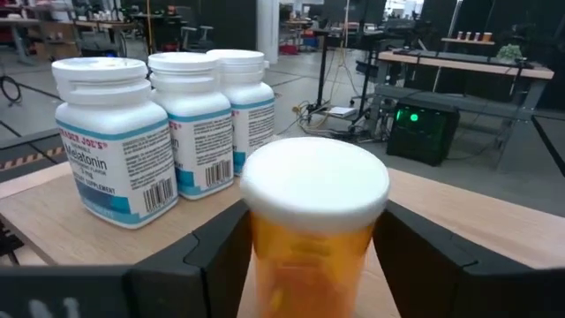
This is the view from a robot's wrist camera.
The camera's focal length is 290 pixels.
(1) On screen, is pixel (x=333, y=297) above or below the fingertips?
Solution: below
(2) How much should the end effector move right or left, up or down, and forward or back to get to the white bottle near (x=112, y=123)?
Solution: 9.4 cm left, 2.5 cm up and 3.9 cm forward
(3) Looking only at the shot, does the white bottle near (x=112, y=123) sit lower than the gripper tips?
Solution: no
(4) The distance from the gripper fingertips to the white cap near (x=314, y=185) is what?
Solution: roughly 2.3 cm
